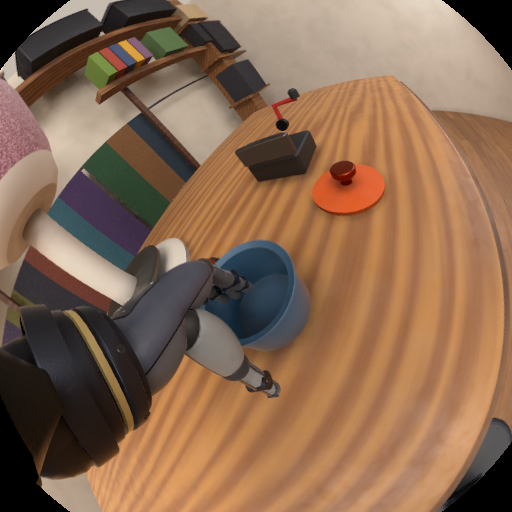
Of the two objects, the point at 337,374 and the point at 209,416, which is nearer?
the point at 337,374

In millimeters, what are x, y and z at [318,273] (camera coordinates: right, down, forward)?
(90, 25, 264)

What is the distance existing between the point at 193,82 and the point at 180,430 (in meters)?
2.586

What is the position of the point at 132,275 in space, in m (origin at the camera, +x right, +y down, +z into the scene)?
(-0.392, 0.062, 0.516)

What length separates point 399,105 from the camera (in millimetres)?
372

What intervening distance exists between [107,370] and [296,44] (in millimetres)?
3183

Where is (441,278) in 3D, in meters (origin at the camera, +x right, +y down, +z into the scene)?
(0.229, 0.028, 0.155)

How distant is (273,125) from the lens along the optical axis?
0.775 m

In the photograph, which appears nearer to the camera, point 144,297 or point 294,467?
point 144,297

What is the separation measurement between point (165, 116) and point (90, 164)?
934mm

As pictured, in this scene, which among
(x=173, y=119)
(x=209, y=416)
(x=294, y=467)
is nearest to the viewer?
(x=294, y=467)

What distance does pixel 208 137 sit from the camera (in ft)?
6.038

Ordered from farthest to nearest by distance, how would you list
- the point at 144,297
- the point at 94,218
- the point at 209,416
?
the point at 94,218 → the point at 209,416 → the point at 144,297

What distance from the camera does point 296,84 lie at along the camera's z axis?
1959 millimetres

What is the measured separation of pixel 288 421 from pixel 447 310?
0.230 m

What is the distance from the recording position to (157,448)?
205mm

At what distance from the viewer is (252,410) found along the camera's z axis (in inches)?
7.74

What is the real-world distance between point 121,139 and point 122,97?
57.1 cm

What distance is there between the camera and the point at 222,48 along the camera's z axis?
1.151m

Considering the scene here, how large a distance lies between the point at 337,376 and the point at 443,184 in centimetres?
35.0

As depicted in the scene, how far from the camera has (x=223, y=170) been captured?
0.727m

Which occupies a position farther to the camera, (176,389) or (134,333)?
(176,389)

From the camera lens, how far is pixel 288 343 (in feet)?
0.717
